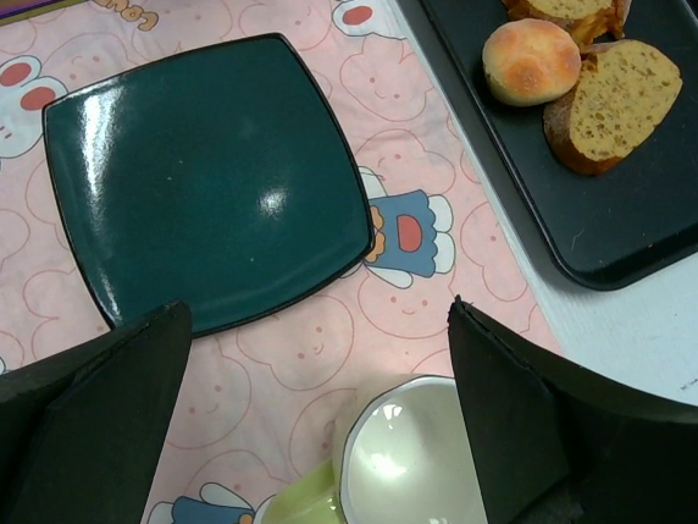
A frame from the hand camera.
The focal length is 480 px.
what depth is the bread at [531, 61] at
32.6 centimetres
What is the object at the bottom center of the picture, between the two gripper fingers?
It is a light green cup with a white inside.
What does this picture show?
A gripper's two dark fingers reach over a table with a pink cartoon-print cloth, a dark green square plate, a pale green cup and a black tray holding pieces of bread.
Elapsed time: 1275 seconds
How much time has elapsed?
1275 seconds
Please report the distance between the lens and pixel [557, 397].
7.9 centimetres
